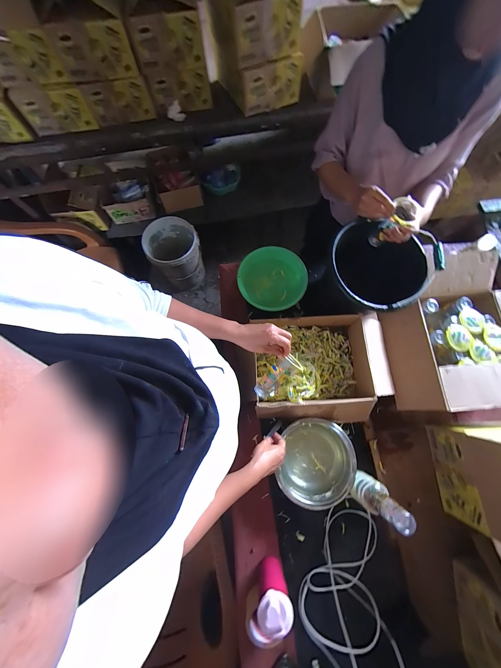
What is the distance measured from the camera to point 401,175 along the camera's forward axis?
0.610 metres

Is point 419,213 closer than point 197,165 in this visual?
Yes

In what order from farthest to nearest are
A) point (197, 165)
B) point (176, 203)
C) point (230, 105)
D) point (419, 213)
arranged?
point (176, 203) → point (197, 165) → point (230, 105) → point (419, 213)

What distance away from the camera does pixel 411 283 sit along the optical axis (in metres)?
0.601

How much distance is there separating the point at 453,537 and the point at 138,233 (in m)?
1.884

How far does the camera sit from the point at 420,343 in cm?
66.4

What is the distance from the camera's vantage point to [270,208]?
1.400m

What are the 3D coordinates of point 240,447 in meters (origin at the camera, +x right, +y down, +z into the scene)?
(-0.031, 0.353, 0.691)

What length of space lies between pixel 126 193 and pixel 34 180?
362mm

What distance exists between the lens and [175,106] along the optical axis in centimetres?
89.9

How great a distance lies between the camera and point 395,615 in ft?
1.840

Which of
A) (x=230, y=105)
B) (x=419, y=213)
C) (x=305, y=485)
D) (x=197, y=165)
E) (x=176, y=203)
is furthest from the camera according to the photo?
(x=176, y=203)

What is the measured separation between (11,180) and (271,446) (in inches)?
58.50

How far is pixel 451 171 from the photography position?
0.626 meters

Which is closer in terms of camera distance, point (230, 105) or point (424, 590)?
point (424, 590)

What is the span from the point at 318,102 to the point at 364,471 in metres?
1.425

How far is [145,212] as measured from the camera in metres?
1.260

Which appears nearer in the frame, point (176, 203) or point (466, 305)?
point (466, 305)

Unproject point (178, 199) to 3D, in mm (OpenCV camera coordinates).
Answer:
(-416, -771, 1274)

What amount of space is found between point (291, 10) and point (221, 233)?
97.7 cm

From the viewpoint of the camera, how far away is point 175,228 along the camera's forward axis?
1332 millimetres

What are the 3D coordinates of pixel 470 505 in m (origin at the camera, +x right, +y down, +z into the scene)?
(0.568, 0.444, 0.572)

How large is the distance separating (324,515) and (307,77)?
1552 millimetres
